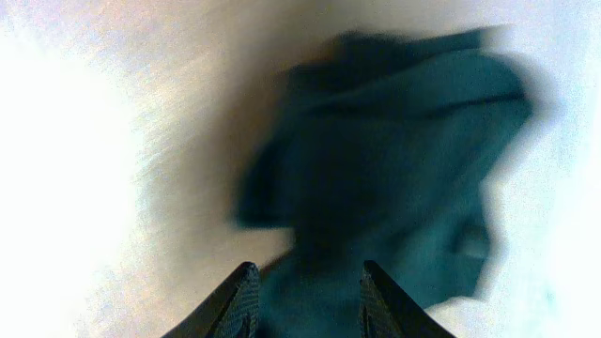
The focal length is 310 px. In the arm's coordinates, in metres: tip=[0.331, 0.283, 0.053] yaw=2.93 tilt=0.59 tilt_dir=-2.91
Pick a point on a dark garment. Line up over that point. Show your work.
Dark garment: pixel (404, 116)
Spot straight below the gripper: (234, 215)
Gap right in the picture ≈ 0.089 m
Gap up in the picture ≈ 0.046 m
Picture right, in the arm's axes = (cos(yaw), sin(yaw)) = (cos(2.93), sin(2.93)) = (-0.978, 0.210)
Picture up, in the arm's axes = (-sin(yaw), cos(yaw)) = (-0.210, -0.978)
Move = gap right * picture right + gap up * picture up = 0.089 * (-0.978, 0.210) + 0.046 * (-0.210, -0.978) = (-0.097, -0.026) m
New position = tip + move = (0.331, 0.283) + (-0.097, -0.026) = (0.234, 0.257) m
Distance to move = sqrt((-0.097)^2 + (-0.026)^2) = 0.100 m
Lined up before the move (within 0.02 m)? 0.100 >= 0.02, so no
